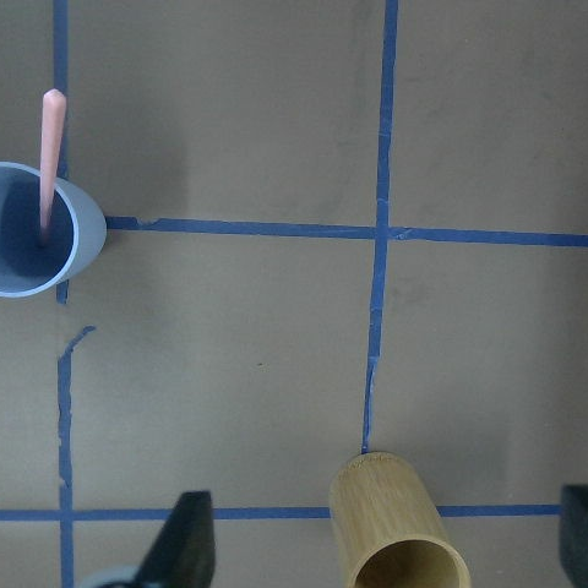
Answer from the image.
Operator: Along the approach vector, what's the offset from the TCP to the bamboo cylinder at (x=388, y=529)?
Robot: 7.6 inches.
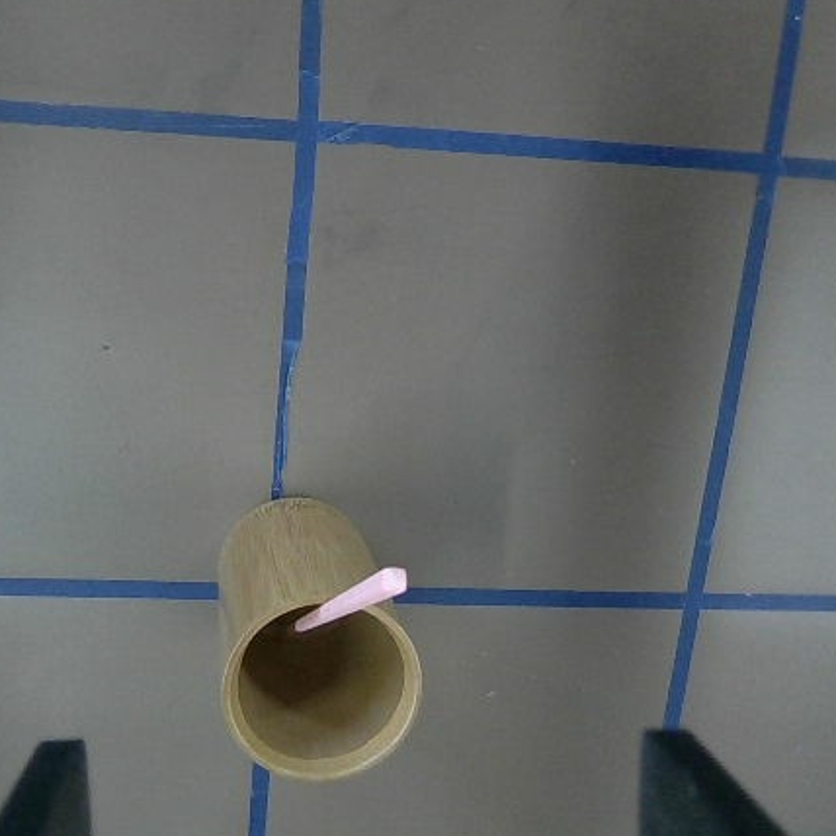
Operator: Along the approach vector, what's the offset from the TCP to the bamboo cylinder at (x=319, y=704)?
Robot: 10.0 inches.
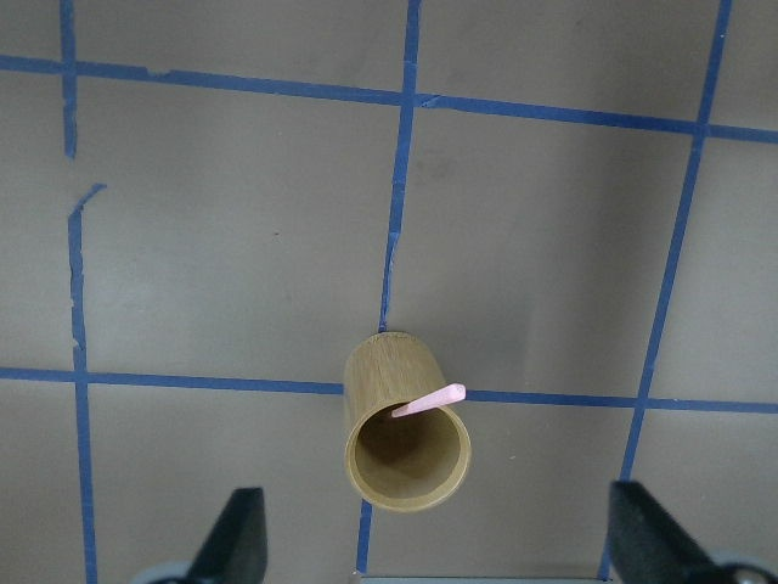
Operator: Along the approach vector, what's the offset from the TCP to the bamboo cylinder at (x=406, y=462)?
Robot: 9.8 inches.
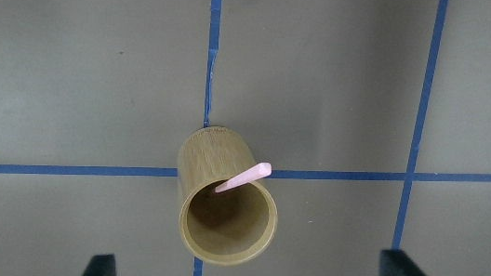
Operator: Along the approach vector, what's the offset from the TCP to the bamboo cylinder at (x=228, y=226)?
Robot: 9.6 inches.
